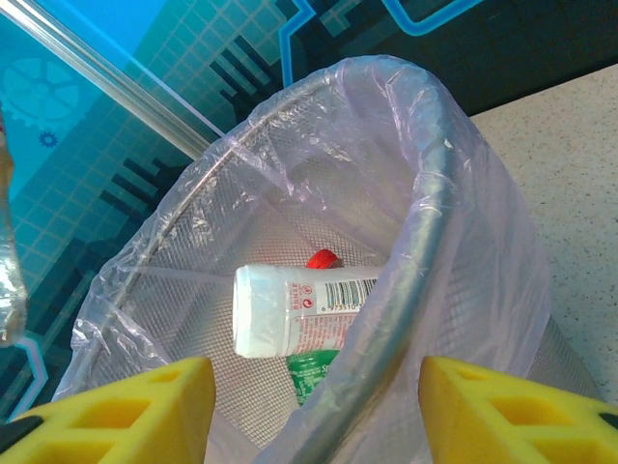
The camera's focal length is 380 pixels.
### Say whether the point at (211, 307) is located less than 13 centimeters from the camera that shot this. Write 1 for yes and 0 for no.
0

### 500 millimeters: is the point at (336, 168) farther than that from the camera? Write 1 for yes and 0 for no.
0

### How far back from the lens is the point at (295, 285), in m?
0.220 meters.

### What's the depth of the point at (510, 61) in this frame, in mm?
471 millimeters.

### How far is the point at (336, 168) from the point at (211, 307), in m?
0.155 meters.

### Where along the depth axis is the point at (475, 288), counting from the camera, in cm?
10.6 centimeters.

